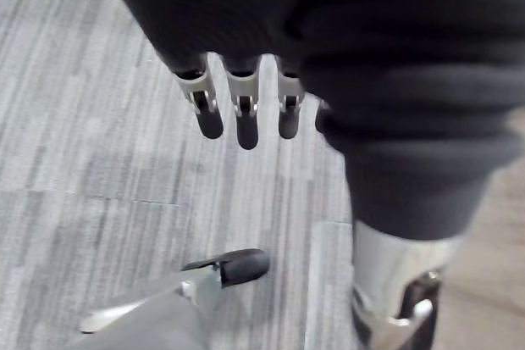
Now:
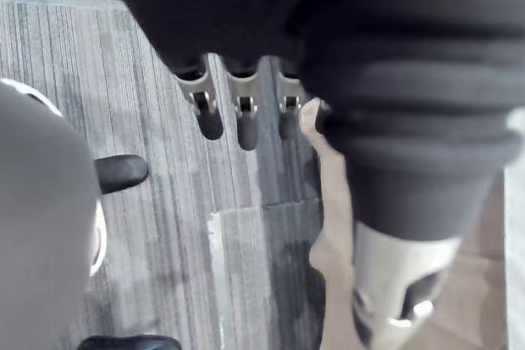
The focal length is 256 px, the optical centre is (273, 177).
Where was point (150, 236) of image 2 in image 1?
[263, 227]
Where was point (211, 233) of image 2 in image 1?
[313, 238]
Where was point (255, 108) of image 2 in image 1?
on the gripper
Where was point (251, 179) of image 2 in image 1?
hidden
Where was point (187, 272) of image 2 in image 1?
[287, 268]
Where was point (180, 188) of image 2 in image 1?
[295, 192]
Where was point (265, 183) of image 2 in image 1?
hidden
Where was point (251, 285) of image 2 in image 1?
[342, 301]
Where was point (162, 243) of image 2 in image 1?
[272, 235]
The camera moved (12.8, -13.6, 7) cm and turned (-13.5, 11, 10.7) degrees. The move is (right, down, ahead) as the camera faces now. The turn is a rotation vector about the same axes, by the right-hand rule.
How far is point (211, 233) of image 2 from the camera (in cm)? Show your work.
In image 1: (313, 238)
Lens distortion: small
Without the rotation = (313, 238) rotated by (13.5, -11, -10.7) degrees = (268, 173)
Parallax in y = 173 - 233 = -60 px
Pixels from centre = 173 - 177 = -4 px
Depth = (focal length * move down - pixels from centre * move ahead) / parallax = (256 * (-13.6) - (-4) * 7) / (-60) = (-3481.6 - (-28)) / (-60) = -3453.6 / (-60) = 57.6 cm
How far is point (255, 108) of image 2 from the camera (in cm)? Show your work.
In image 1: it moves with the camera, so can't triangulate
Depth: about 15.9 cm
